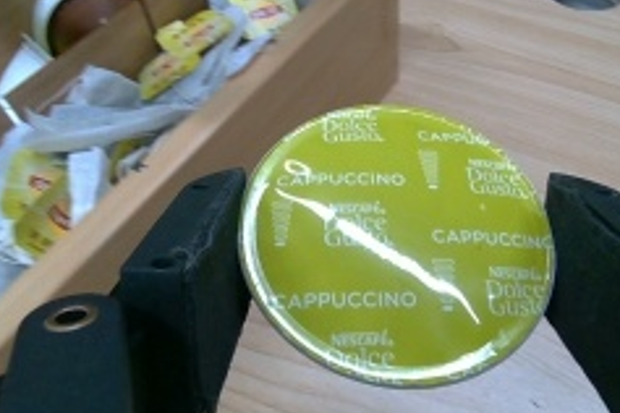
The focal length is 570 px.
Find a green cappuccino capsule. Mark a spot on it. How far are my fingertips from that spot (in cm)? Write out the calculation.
Where the fingertips would meet: pixel (394, 229), depth ≈ 11.2 cm
Green cappuccino capsule: pixel (398, 249), depth ≈ 8.0 cm
Ahead = object depth - fingertip depth = 8.0 - 11.2 = -3.2 cm
Right of the fingertips ≈ -0.2 cm
Down from the fingertips ≈ 0.1 cm
Distance = sqrt(ahead^2 + right^2 + down^2) = sqrt((-3.2)^2 + (-0.2)^2 + 0.1^2) = 3.2 cm
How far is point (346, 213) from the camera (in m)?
0.083
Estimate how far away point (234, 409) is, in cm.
20.1
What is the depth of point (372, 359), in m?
0.074
